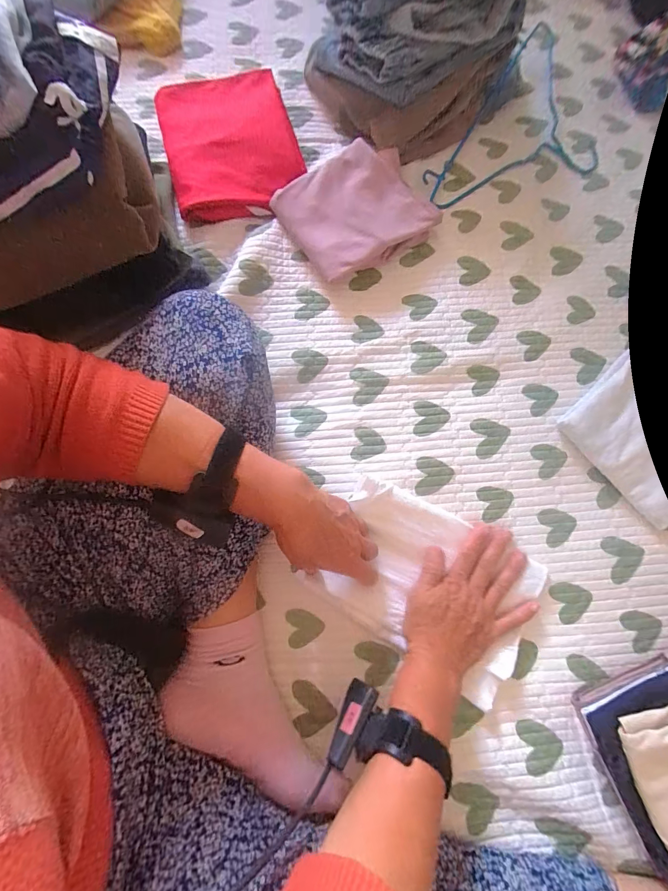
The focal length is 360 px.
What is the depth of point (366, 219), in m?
0.480
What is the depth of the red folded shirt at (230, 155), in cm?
52.5
